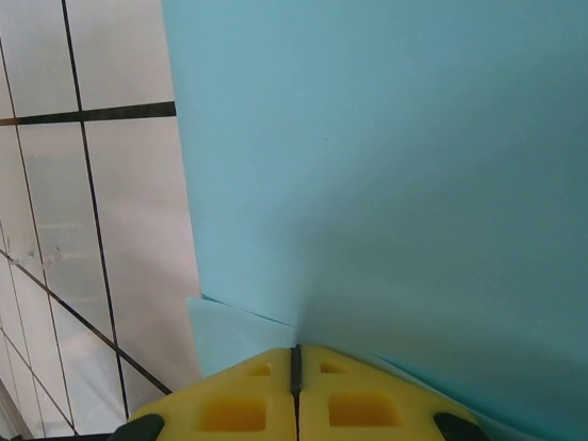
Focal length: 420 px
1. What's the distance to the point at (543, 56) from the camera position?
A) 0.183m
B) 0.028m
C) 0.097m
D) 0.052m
D
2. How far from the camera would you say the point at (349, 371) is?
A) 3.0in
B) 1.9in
A
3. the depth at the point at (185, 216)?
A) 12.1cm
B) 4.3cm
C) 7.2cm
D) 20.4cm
A
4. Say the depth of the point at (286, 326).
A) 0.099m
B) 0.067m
A
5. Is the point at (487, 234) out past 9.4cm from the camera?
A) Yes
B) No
B
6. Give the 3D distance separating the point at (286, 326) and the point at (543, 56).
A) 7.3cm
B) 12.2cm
A
